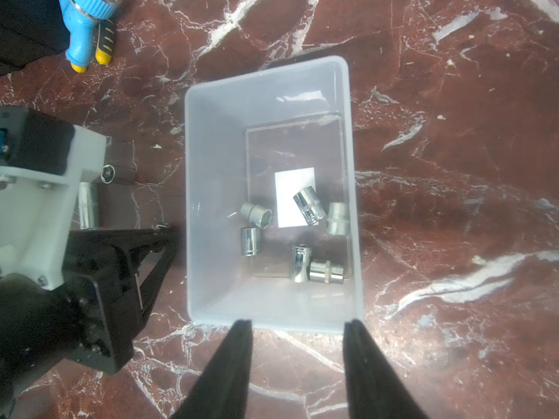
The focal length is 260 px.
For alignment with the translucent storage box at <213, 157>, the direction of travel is left.
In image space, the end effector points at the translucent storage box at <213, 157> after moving up.
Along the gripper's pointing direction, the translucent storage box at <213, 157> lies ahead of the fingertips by 0.120 m.
